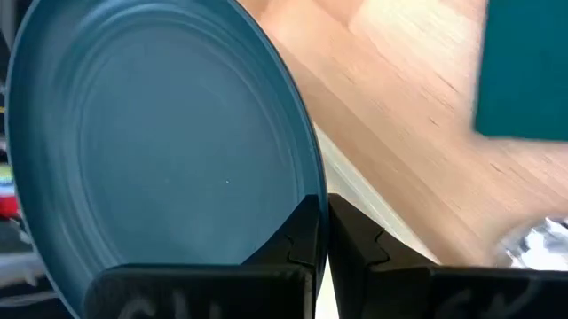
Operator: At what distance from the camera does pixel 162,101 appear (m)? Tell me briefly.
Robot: Judging by eye, pixel 162,101 is 0.141 m from the camera.
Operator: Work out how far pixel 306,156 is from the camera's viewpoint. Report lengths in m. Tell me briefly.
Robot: The z-distance from the camera to pixel 306,156 is 0.110 m.
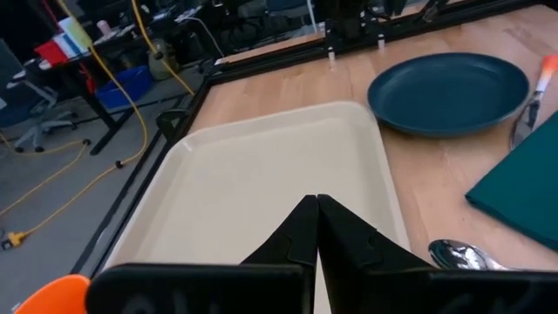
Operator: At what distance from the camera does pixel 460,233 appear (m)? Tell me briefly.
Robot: Judging by eye, pixel 460,233 is 0.275 m from the camera.
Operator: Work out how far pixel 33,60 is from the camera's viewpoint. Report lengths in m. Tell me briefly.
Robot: The z-distance from the camera to pixel 33,60 is 2.197 m.
